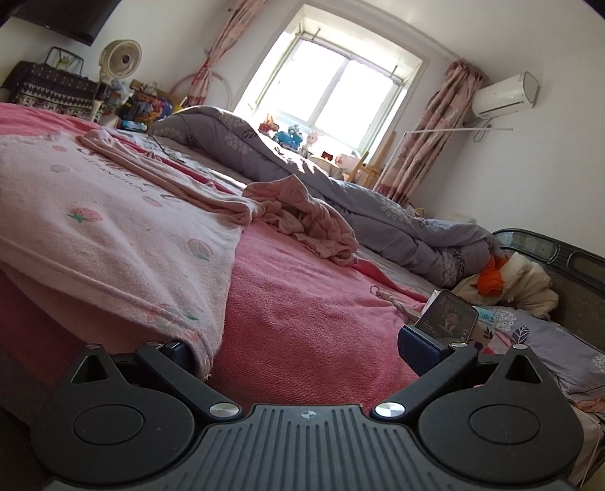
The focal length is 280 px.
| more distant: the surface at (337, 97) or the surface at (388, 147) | The surface at (337, 97). |
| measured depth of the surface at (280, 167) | 1144 mm. |
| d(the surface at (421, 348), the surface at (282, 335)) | 124 mm. |
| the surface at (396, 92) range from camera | 2873 mm. |
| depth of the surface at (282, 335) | 209 mm. |
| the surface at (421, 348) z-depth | 107 mm. |
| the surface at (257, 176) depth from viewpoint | 1144 mm. |
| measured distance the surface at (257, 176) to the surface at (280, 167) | 105 mm. |
